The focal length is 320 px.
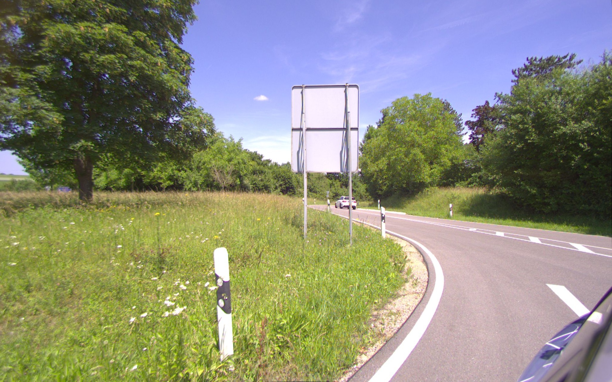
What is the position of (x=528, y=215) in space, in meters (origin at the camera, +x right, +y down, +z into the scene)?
(14.22, 1.67, 19.86)

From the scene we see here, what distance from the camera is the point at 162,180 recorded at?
42.3 meters

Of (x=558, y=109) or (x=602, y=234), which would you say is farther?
(x=558, y=109)

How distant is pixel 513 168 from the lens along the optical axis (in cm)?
2274

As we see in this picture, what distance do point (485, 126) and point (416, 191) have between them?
19.2m

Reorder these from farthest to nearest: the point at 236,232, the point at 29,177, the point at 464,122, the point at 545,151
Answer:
1. the point at 464,122
2. the point at 29,177
3. the point at 545,151
4. the point at 236,232

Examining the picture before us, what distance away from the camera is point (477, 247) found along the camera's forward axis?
858 centimetres

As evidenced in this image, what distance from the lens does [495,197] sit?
24.4 meters

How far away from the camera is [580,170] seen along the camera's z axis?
17.6m

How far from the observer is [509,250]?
8.26 m

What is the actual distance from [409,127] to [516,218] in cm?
1508

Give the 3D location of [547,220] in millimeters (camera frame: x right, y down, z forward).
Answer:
(14233, 1834, 18340)

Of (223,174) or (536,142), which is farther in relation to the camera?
(223,174)

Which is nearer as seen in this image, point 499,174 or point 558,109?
point 558,109

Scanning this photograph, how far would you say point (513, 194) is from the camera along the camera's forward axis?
63.1 feet

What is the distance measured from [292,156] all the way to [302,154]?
1.04 ft

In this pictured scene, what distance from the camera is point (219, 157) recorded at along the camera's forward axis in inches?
1683

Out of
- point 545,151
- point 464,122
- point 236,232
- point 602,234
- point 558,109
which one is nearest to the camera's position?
point 236,232

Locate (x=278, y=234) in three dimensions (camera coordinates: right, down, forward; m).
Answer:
(-0.65, 1.23, 8.53)

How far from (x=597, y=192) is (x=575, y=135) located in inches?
128

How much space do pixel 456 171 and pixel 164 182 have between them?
42.1 meters

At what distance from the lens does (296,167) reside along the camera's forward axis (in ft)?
31.2

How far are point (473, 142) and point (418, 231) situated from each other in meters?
39.9
